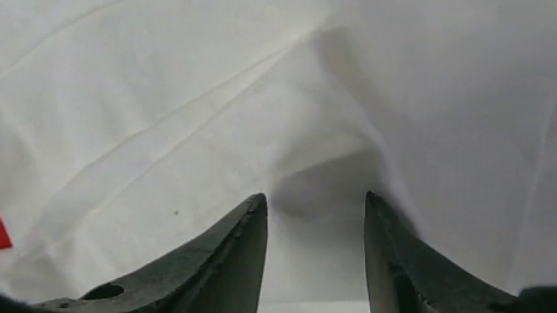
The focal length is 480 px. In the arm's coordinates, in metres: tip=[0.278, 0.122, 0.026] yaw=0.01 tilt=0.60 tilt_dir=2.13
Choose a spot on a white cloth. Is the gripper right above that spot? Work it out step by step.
White cloth: pixel (174, 39)
Going straight down, the gripper lands at: (331, 187)
Error right in the picture ≈ -0.056 m
Error up in the picture ≈ 0.048 m
Picture right, in the arm's axes = (cos(yaw), sin(yaw)) = (cos(0.01), sin(0.01)) = (1.000, 0.010)
Picture up, in the arm's axes = (-sin(yaw), cos(yaw)) = (-0.010, 1.000)
Move = error right × picture right + error up × picture up = -0.056 × (1.000, 0.010) + 0.048 × (-0.010, 1.000) = (-0.056, 0.047) m
Goal = tip + move = (0.278, 0.122) + (-0.056, 0.047) = (0.222, 0.169) m
Distance to move = √((-0.056)² + 0.047²) = 0.073 m
Lined up (within 0.02 m)? 0.073 ≥ 0.02, so no
